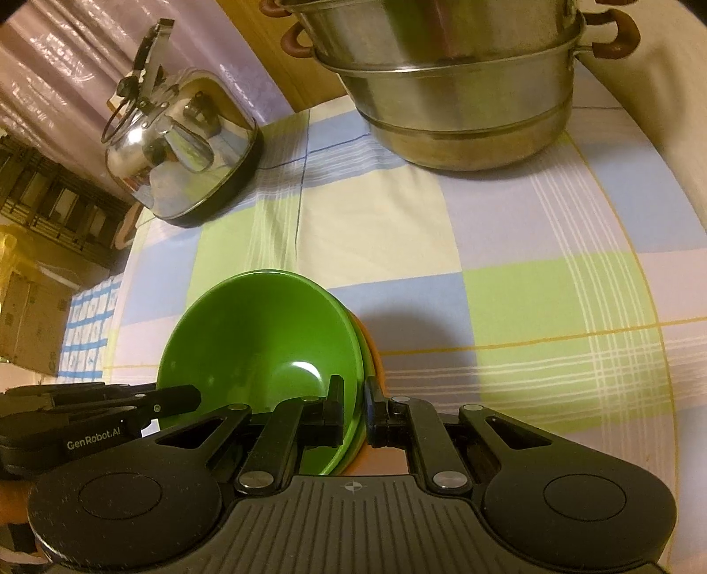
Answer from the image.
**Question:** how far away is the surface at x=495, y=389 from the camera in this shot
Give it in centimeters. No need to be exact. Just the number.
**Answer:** 24

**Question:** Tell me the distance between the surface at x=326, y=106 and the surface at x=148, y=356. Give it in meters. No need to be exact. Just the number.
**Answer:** 0.48

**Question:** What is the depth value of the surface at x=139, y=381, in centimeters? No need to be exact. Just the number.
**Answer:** 40

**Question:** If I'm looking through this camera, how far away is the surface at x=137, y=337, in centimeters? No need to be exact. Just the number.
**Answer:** 44

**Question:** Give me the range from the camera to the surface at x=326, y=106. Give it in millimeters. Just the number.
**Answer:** 477

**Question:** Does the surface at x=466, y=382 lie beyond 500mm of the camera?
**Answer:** no

